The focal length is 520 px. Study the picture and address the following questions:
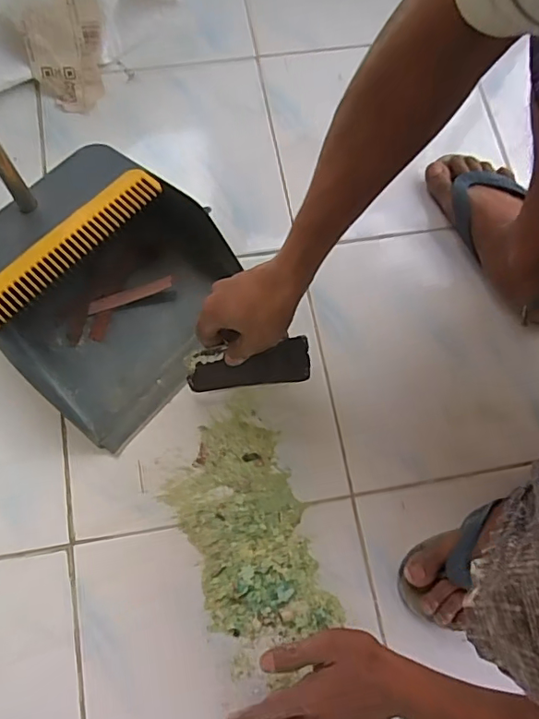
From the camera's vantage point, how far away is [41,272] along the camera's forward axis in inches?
20.55

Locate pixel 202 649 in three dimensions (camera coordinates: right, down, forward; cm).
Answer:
(-6.8, 29.0, 51.4)

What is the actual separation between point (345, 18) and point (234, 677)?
3.044ft

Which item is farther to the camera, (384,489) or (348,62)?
(348,62)

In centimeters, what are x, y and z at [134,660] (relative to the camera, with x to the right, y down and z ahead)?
(-13.4, 29.7, 50.4)

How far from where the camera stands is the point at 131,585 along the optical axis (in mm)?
524

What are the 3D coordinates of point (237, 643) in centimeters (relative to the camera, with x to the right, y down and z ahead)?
(-3.3, 28.6, 51.7)

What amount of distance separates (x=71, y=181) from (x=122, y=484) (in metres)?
0.34

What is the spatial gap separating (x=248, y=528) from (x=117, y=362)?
0.23m

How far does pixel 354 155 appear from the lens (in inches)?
15.10

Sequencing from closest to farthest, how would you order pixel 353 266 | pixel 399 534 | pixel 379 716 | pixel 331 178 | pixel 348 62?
pixel 331 178, pixel 379 716, pixel 399 534, pixel 353 266, pixel 348 62

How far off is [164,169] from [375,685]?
60.3cm

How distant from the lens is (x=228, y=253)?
1.933ft

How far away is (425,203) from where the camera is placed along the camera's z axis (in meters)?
0.66

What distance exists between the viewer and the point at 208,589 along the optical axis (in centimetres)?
52.9

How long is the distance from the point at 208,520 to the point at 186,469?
0.06 metres

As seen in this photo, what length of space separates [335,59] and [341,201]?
1.397ft

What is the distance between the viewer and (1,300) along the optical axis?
508 millimetres

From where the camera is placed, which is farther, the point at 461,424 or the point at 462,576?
the point at 461,424

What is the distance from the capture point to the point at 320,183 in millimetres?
397

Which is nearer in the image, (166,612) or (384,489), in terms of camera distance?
(166,612)

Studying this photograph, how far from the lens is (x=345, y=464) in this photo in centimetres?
57.9

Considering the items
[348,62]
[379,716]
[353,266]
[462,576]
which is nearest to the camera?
[379,716]
